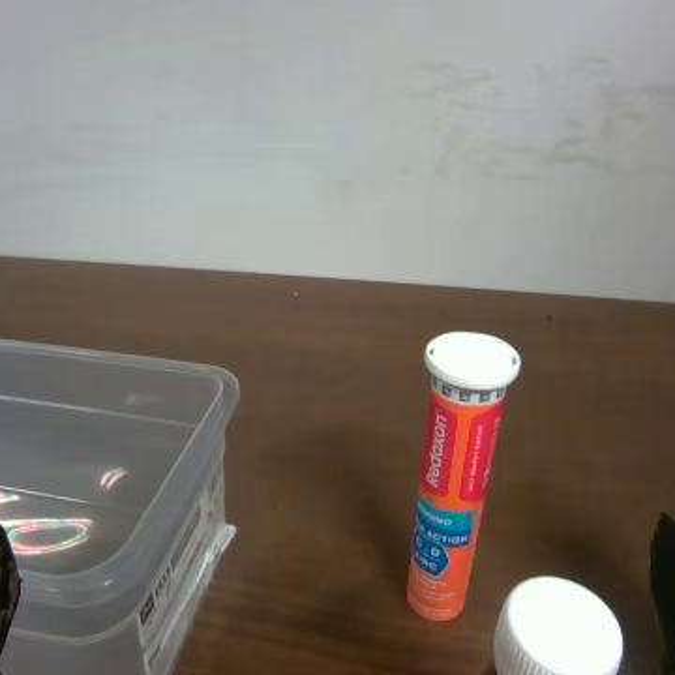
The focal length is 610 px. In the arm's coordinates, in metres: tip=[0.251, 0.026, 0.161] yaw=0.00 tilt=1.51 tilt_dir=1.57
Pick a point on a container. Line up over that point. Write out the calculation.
Container: pixel (471, 362)
Where the gripper would land: below the picture
Offset right in the picture ≈ 0.058 m
Offset up in the picture ≈ 0.122 m
Picture right, in the arm's axes = (cos(yaw), sin(yaw)) = (cos(0.00), sin(0.00)) = (1.000, 0.000)
Picture up, in the arm's axes = (-sin(yaw), cos(yaw)) = (0.000, 1.000)
Move = offset right × picture right + offset up × picture up = 0.058 × (1.000, 0.000) + 0.122 × (0.000, 1.000) = (0.058, 0.122) m
Goal = tip + move = (0.251, 0.026) + (0.058, 0.122) = (0.309, 0.148) m
Length of the move = √(0.058² + 0.122²) = 0.135 m
Lined up already (within 0.02 m)? 0.135 ≥ 0.02, so no
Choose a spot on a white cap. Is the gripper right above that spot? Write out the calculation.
White cap: pixel (559, 636)
Where the gripper would land: below the picture
Offset right in the picture ≈ 0.062 m
Offset up in the picture ≈ 0.029 m
Picture right, in the arm's axes = (cos(yaw), sin(yaw)) = (cos(0.00), sin(0.00)) = (1.000, 0.000)
Picture up, in the arm's axes = (-sin(yaw), cos(yaw)) = (0.000, 1.000)
Move = offset right × picture right + offset up × picture up = 0.062 × (1.000, 0.000) + 0.029 × (0.000, 1.000) = (0.062, 0.029) m
Goal = tip + move = (0.251, 0.026) + (0.062, 0.029) = (0.313, 0.055) m
Length of the move = √(0.062² + 0.029²) = 0.068 m
Lined up (within 0.02 m)? 0.068 ≥ 0.02, so no
